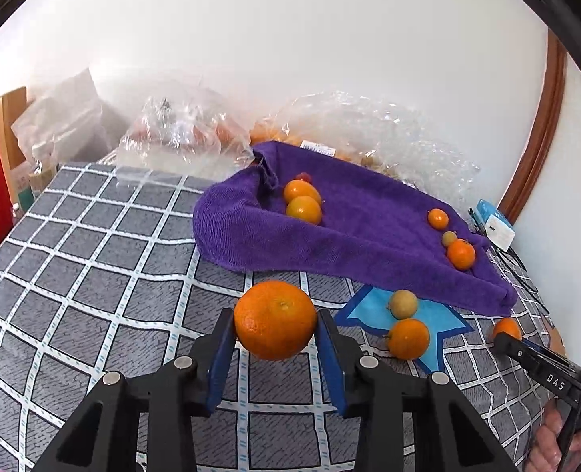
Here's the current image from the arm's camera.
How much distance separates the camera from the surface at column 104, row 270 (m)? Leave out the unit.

0.140

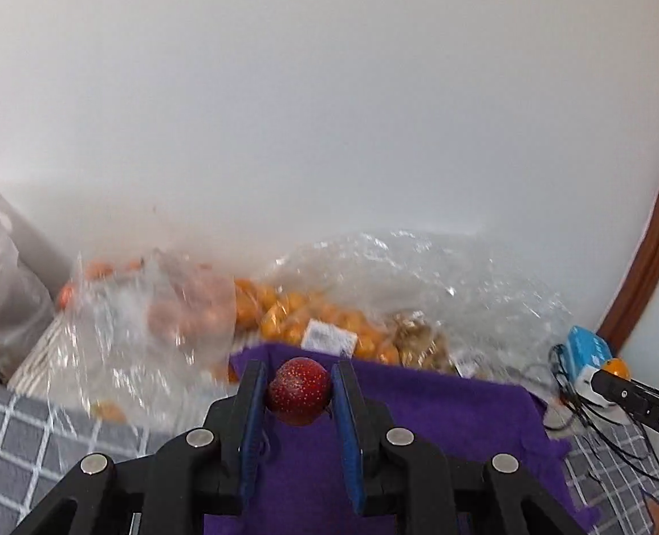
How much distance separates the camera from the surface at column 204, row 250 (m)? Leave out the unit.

0.440

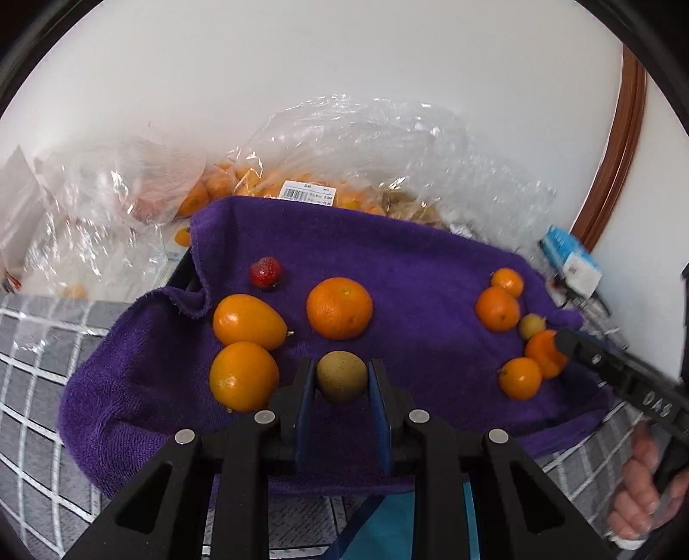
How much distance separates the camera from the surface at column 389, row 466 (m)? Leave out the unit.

0.064

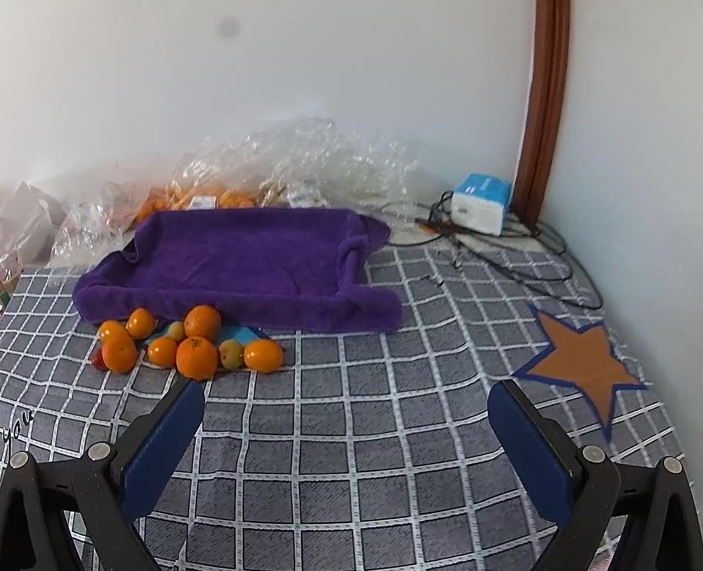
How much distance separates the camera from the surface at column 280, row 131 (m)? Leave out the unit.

0.548

